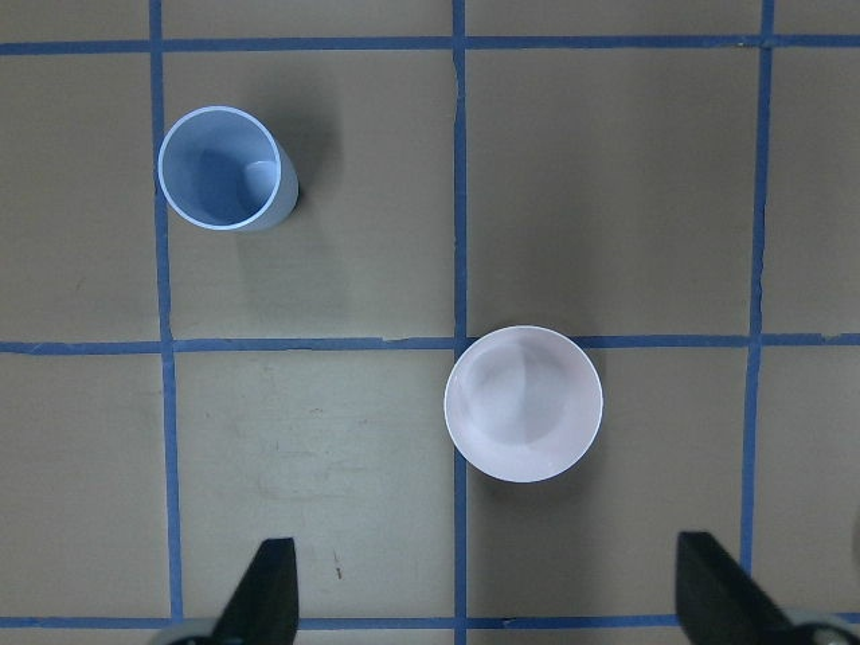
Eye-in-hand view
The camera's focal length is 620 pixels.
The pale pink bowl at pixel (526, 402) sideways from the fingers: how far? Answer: From here, 0.06 m to the right.
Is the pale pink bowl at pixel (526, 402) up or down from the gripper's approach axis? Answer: It's down.
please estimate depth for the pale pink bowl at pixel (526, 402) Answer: I'd estimate 0.51 m.
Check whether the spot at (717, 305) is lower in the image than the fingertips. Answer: No.
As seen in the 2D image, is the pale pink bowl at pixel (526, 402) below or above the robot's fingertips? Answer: The pale pink bowl at pixel (526, 402) appears above the robot's fingertips in the 2D image.
